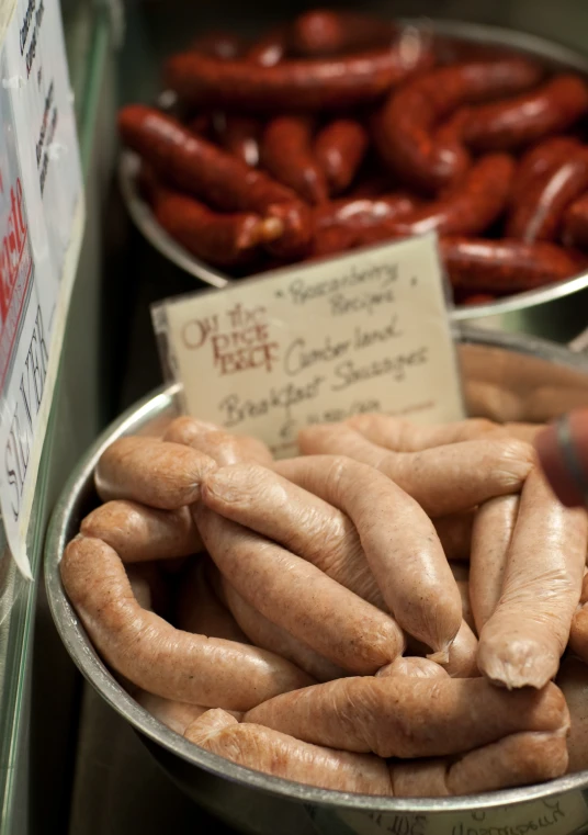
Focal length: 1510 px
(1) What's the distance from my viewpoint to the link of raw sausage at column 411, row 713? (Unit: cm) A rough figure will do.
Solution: 47 centimetres
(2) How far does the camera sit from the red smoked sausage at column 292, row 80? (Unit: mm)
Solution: 787 millimetres
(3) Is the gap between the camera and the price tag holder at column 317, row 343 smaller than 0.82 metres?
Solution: yes
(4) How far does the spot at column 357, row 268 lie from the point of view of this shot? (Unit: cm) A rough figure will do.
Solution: 60 centimetres
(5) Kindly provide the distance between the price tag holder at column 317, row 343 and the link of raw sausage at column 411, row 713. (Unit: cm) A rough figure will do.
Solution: 19 centimetres
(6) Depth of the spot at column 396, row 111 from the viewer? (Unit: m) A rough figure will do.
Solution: 0.78 metres
